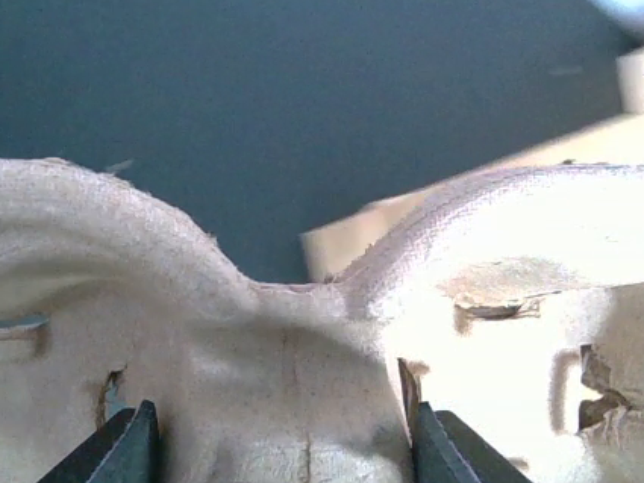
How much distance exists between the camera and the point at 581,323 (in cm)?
13.4

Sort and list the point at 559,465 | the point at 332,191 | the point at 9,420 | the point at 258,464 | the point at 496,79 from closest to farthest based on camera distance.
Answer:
the point at 258,464 < the point at 9,420 < the point at 559,465 < the point at 332,191 < the point at 496,79

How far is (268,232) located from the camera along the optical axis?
1.102 feet

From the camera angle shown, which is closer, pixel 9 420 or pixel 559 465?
pixel 9 420

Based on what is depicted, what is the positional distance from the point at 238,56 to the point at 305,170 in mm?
78

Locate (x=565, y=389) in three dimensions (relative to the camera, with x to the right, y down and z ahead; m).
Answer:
(0.054, 0.033, 0.137)

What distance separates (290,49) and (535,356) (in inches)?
11.51

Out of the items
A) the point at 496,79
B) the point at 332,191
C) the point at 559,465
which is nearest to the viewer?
the point at 559,465

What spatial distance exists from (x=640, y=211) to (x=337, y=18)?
355 mm

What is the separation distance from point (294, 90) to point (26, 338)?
0.30 meters

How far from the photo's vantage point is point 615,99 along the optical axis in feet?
2.20

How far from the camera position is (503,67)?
1.762 ft

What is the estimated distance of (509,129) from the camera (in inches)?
20.44

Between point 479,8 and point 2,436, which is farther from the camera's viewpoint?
point 479,8

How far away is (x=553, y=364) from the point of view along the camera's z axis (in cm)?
13.6

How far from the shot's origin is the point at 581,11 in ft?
2.19

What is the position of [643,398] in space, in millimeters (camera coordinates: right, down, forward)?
(68, 33, 130)

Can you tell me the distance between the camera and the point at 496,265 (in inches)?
3.71

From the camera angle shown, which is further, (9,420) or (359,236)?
(359,236)

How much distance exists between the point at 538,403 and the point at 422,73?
0.36m

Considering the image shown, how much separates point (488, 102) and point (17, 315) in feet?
1.55

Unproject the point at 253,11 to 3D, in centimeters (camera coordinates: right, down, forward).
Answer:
(-4.2, -14.3, 36.5)

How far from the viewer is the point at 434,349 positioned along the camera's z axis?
0.372 feet
